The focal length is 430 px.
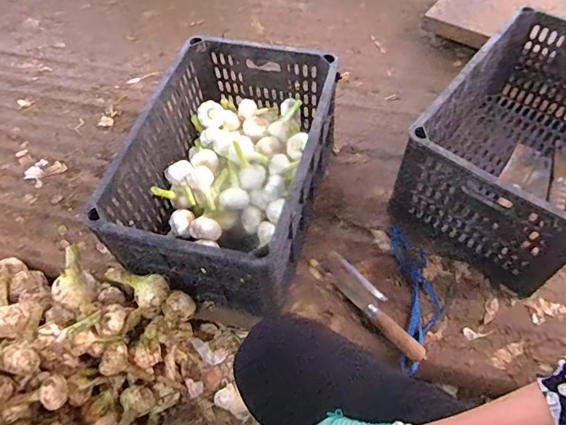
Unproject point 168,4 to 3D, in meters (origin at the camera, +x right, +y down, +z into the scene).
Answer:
(-0.391, -0.711, 1.459)

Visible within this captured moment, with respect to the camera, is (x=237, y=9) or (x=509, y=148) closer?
(x=509, y=148)

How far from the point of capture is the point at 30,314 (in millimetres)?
711

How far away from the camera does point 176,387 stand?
2.535 ft

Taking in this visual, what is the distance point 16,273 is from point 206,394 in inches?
17.22

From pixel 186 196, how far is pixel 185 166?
6.0 cm

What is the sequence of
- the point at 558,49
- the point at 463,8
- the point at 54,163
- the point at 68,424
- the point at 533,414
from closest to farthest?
the point at 533,414
the point at 68,424
the point at 558,49
the point at 54,163
the point at 463,8

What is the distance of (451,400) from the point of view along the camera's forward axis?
0.767 m

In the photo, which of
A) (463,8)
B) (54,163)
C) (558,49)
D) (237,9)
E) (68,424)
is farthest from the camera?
(237,9)

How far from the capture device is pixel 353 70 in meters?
1.179

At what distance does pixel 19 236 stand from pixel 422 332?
85.9 centimetres

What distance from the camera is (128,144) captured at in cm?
71.8

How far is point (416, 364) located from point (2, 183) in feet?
3.303

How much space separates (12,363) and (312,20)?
1202mm

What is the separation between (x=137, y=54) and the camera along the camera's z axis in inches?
50.64

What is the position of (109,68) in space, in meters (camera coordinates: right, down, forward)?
(-0.509, -0.422, 1.255)

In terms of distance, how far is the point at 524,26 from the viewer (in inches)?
35.84

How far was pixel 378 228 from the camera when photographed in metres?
0.826

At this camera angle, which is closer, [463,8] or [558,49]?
[558,49]

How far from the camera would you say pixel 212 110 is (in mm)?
876

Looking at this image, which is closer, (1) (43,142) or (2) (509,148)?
(2) (509,148)

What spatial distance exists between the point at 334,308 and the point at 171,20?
3.587ft

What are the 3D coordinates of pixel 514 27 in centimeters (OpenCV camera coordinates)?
(48.3, -38.6, 89.3)
